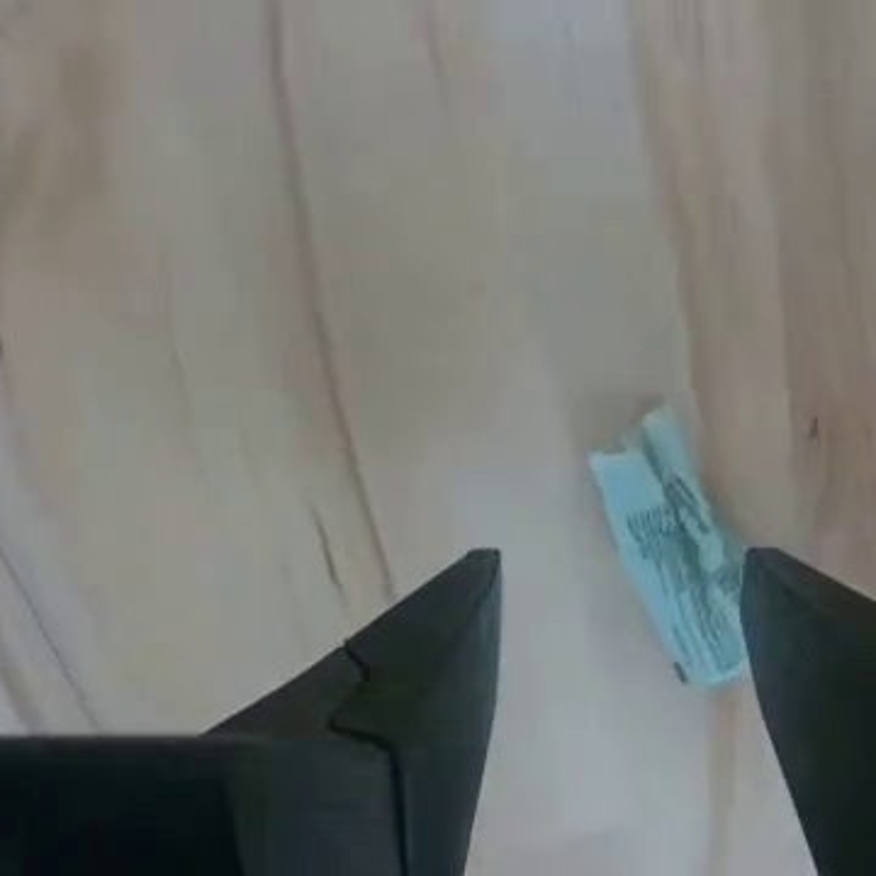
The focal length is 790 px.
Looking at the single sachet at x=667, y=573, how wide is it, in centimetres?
2.1 cm.
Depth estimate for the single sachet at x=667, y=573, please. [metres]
0.144 m.
